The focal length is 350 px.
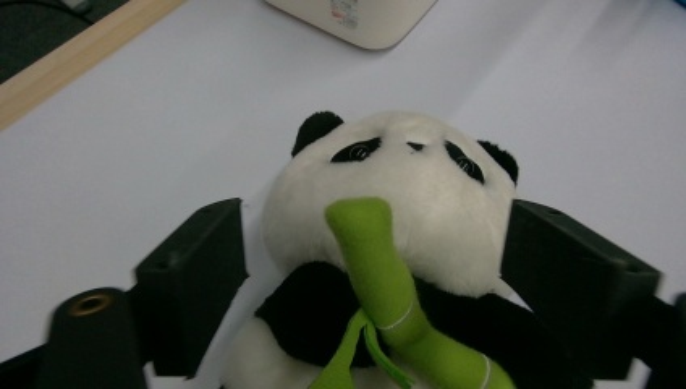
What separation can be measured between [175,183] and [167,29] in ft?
0.57

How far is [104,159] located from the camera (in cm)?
28.5

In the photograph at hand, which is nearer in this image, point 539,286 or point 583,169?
point 539,286

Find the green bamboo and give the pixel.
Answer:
(389, 284)

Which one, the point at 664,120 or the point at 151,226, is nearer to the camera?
the point at 151,226

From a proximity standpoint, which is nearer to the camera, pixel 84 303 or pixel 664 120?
pixel 84 303

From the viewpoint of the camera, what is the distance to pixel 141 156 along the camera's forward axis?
286 mm

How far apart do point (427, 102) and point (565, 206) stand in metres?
0.14

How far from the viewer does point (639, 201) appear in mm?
264

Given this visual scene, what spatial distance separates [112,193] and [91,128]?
0.231 ft

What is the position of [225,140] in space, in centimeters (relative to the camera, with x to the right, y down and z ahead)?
(-9.7, -4.5, 29.1)

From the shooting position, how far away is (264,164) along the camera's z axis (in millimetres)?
281

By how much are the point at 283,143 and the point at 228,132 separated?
49 millimetres

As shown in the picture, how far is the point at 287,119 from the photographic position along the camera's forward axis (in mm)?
298

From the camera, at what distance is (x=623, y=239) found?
25.2cm

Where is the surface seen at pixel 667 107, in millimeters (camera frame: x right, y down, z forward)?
(277, -74, 298)

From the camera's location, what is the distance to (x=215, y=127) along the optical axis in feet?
0.97

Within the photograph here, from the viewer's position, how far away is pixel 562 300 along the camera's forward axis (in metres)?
0.08
